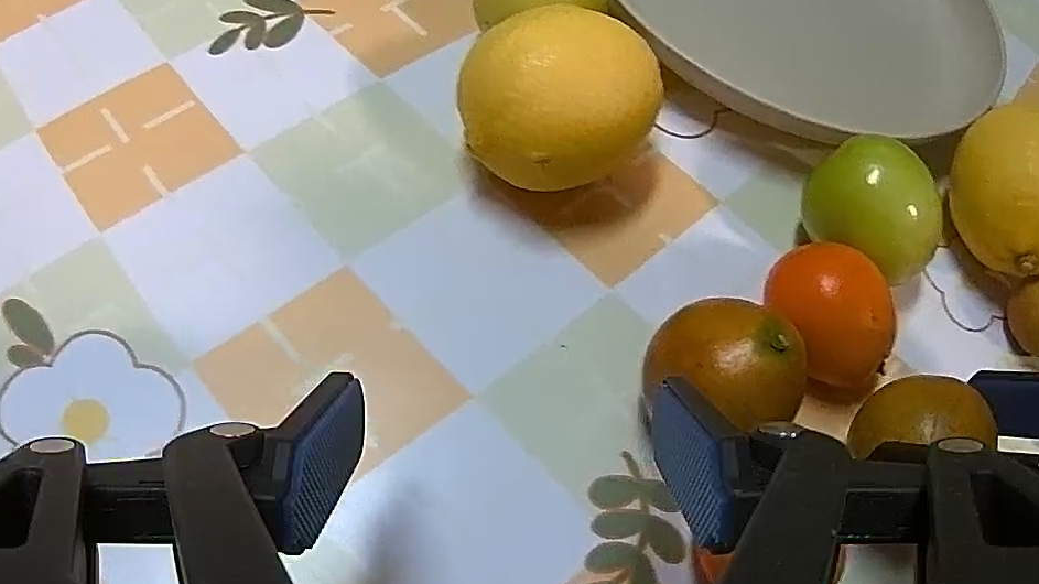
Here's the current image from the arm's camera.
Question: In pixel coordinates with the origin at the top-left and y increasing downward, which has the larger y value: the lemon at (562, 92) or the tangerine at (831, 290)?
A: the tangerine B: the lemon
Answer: A

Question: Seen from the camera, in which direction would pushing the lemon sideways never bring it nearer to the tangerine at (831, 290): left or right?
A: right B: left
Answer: B

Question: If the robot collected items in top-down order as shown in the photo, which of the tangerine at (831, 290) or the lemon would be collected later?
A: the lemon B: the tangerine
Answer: B

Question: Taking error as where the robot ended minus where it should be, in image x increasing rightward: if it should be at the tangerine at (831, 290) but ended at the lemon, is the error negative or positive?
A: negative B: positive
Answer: A

